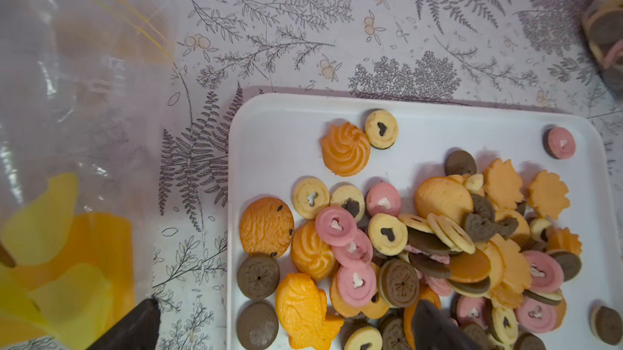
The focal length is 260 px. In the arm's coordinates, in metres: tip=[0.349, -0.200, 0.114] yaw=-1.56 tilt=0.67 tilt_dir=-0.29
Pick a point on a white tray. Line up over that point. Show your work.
White tray: pixel (280, 125)
Going straight down, the gripper lands at: (259, 261)
Offset right in the image ≈ 0.016 m
Offset up in the image ≈ 0.095 m
Image right, in the arm's axes = (cos(yaw), sin(yaw)) = (cos(-1.56), sin(-1.56)) = (0.011, -1.000)
Image up, in the arm's axes = (-sin(yaw), cos(yaw)) = (1.000, 0.011)
Move = offset right · image right + offset up · image up = 0.016 · (0.011, -1.000) + 0.095 · (1.000, 0.011) = (0.095, -0.015) m
New position = tip + move = (0.349, -0.200) + (0.095, -0.015) = (0.444, -0.215) m
Length of the move = √(0.095² + (-0.015)²) = 0.096 m
Lined up before moving (within 0.02 m)? 0.096 ≥ 0.02, so no
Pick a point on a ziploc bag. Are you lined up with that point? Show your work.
Ziploc bag: pixel (47, 60)
Going straight down, the gripper lands at: (259, 261)
Offset right in the image ≈ -0.147 m
Offset up in the image ≈ 0.131 m
Image right, in the arm's axes = (cos(yaw), sin(yaw)) = (cos(-1.56), sin(-1.56)) = (0.011, -1.000)
Image up, in the arm's axes = (-sin(yaw), cos(yaw)) = (1.000, 0.011)
Move = offset right · image right + offset up · image up = -0.147 · (0.011, -1.000) + 0.131 · (1.000, 0.011) = (0.129, 0.148) m
New position = tip + move = (0.349, -0.200) + (0.129, 0.148) = (0.478, -0.052) m
Length of the move = √(0.129² + 0.148²) = 0.196 m
Lined up (within 0.02 m)? 0.196 ≥ 0.02, so no
